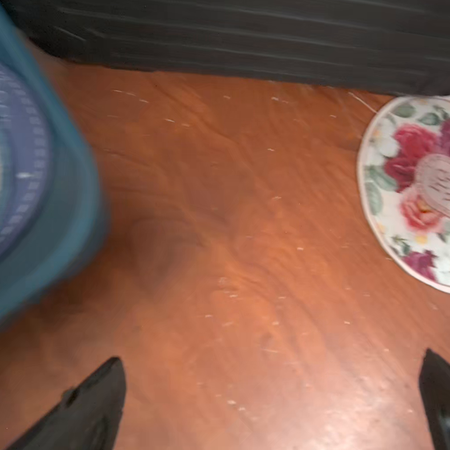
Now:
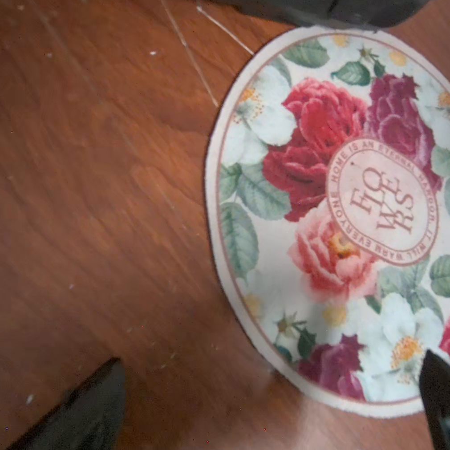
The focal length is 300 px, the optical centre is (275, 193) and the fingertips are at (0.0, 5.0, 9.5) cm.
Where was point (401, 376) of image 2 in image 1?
out of view
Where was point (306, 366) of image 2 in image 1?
[406, 259]
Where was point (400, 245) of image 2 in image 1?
out of view
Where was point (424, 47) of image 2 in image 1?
out of view
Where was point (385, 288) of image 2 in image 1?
[448, 231]
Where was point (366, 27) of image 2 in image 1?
[438, 95]
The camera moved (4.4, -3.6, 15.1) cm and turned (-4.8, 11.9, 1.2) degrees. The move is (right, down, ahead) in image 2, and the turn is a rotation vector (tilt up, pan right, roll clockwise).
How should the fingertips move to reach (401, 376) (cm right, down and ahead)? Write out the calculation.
Match in image 1: out of view, so can't triangulate
Depth by eye ≈ 13.7 cm
Right of the camera ≈ 5.8 cm
Down from the camera ≈ 7.8 cm
From the fingertips = (right, down, depth) − fingertips = (5.8, 7.8, 13.7) − (0.0, 5.0, 9.5) = (5.8, 2.8, 4.2) cm
Would closing now pinch that exact spot? no
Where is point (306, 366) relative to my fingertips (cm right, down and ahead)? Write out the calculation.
Match in image 1: (406, 259)
Lens distortion: small
With the camera's turn undone = (406, 259) rotated by (4.8, -11.9, -1.2) degrees = (337, 228)
Parallax in y = 228 − 366 = -138 px
Pixels from centre = 228 − 193 = 35 px
Depth = (focal length × move down − pixels from centre × move ahead) ÷ parallax = (300 × (-3.6) − 35 × 15.1) ÷ (-138) = (-1080 − 528.5) ÷ (-138) = -1608.5 ÷ (-138) = 11.7 cm
Right of the camera ≈ 1.2 cm
Down from the camera ≈ 6.3 cm
From the fingertips = (right, down, depth) − fingertips = (1.2, 6.3, 11.7) − (0.0, 5.0, 9.5) = (1.2, 1.3, 2.2) cm
Would closing now pinch that exact spot? no
